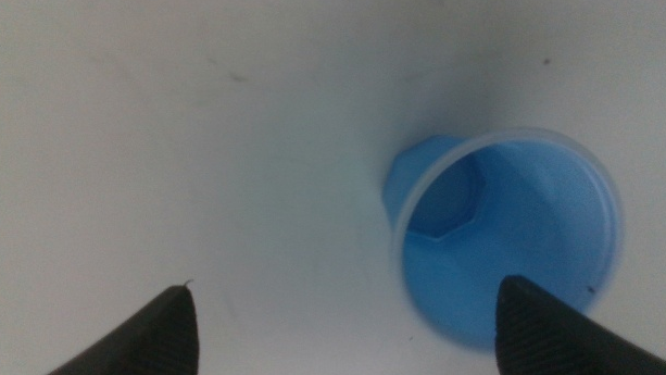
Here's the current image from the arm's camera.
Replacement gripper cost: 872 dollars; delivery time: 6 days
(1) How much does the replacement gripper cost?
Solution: 872 dollars
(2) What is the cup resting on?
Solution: A plain, pale surface
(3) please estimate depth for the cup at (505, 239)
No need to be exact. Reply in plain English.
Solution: The distance from the camera to the cup at (505, 239) is 208 mm.
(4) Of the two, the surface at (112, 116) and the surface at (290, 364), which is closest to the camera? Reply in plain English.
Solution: Of the surface at (112, 116) and the surface at (290, 364), the one in front from the camera's view is the surface at (112, 116).
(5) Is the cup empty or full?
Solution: The cup looks empty.
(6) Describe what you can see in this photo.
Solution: A blue cup sits toward the right on a pale surface with a few small dark marks. Two dark gripper fingers reach in from the bottom edge, and the rest of the surface is bare.
